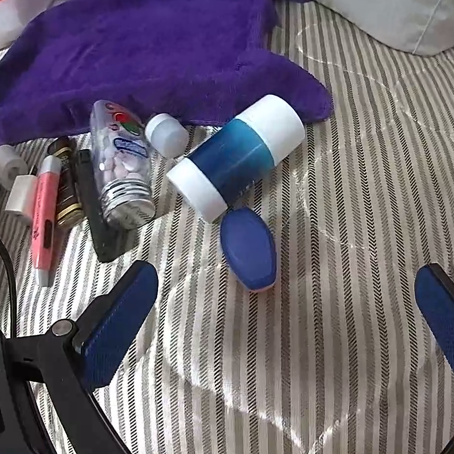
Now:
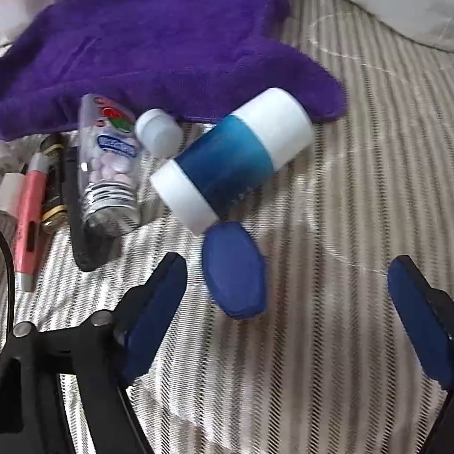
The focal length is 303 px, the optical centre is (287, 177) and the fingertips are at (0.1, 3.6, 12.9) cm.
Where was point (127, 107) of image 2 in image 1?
[135, 112]
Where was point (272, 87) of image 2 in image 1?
[268, 93]
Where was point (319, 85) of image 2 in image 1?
[308, 90]
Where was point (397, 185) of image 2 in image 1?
[378, 176]
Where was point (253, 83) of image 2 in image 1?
[252, 90]
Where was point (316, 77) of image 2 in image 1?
[306, 84]
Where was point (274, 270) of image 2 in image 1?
[277, 250]
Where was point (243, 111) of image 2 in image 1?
[245, 115]
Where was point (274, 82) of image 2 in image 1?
[270, 89]
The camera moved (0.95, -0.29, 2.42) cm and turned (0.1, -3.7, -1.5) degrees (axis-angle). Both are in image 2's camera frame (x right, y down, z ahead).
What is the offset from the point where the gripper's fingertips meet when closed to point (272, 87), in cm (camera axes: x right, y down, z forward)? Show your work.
Same point in image 1: (268, 93)
Lens distortion: small
Corrected for the turn = (268, 93) rotated by (-0.1, 3.7, 1.5) degrees = (290, 94)
Parallax in x = 290 - 272 = 18 px
Pixels from centre = 290 - 287 = 3 px
Depth = (focal length * move right - pixels from centre * move ahead) / parallax = (303 * 0.95 - 3 * 2.42) / 18 = (287.85 - 7.26) / 18 = 280.59 / 18 = 15.6 cm
Right of the camera: about -0.8 cm
Down from the camera: about -4.8 cm
From the fingertips = (right, down, depth) - fingertips = (-0.8, -4.8, 15.6) - (0.1, 3.6, 12.9) = (-0.9, -8.4, 2.7) cm
Between the fingers? no
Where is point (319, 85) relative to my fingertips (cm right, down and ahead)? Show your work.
Same point in image 1: (308, 90)
Lens distortion: small
Corrected for the turn = (308, 90) rotated by (-0.1, 3.7, 1.5) degrees = (330, 91)
Parallax in x = 330 - 319 = 11 px
Pixels from centre = 330 - 287 = 43 px
Depth = (focal length * move right - pixels from centre * move ahead) / parallax = (303 * 0.95 - 43 * 2.42) / 11 = (287.85 - 104.06) / 11 = 183.79 / 11 = 16.7 cm
Right of the camera: about 1.8 cm
Down from the camera: about -5.3 cm
From the fingertips = (right, down, depth) - fingertips = (1.8, -5.3, 16.7) - (0.1, 3.6, 12.9) = (1.7, -8.9, 3.8) cm
Between the fingers? no
